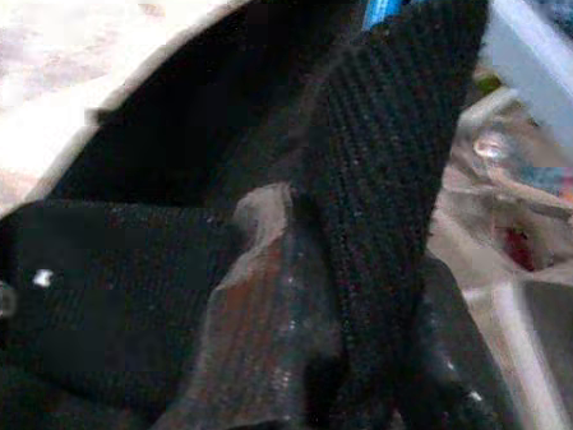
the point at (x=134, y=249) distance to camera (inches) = 4
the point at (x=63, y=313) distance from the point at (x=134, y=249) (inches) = 1
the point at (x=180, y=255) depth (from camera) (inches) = 4
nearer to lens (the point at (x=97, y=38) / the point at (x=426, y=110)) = point at (x=426, y=110)
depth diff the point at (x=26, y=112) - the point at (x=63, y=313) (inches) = 32
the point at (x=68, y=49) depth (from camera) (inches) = 41
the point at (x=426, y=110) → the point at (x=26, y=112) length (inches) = 40
